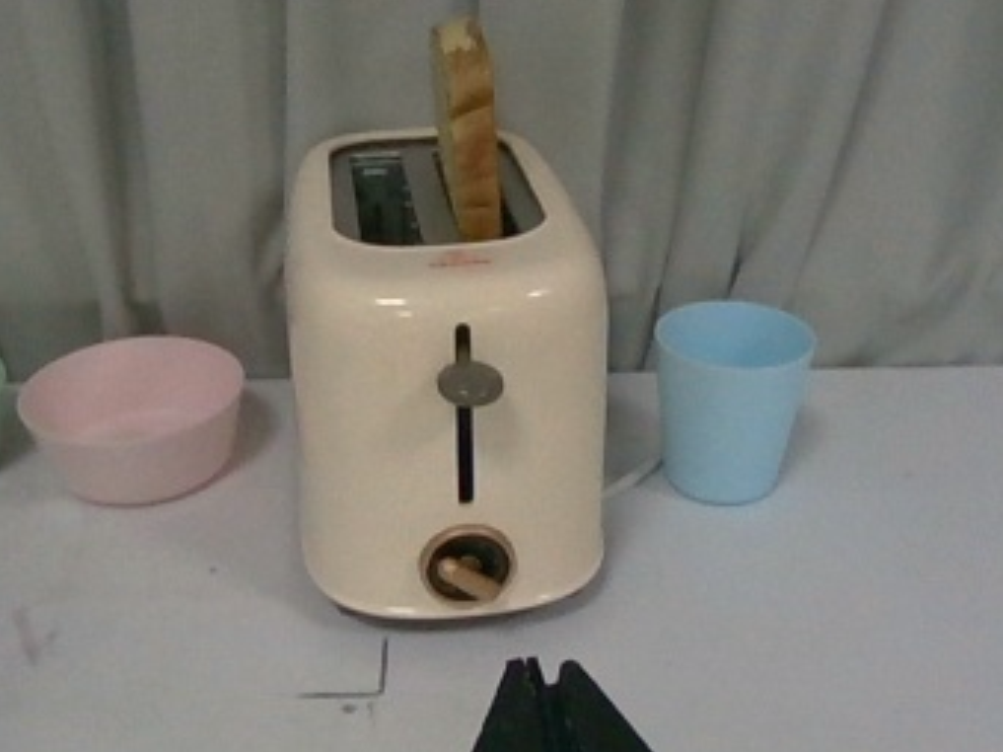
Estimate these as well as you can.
Please, the length of the toaster (mm)? Leave out the unit.
Answer:
182
Please work out how wide the toaster is. (Unit: mm) Leave out the unit.
Answer:
124
Tell me if the pale blue cup is wider than 100 mm.
Answer:
no
How far off is the pale blue cup at (750, 338) from the toaster at (442, 353) (mm)? Leave out the unit.
Answer:
227
Tell me: the toaster or the pale blue cup, which is nearer the camera?
Answer:
toaster
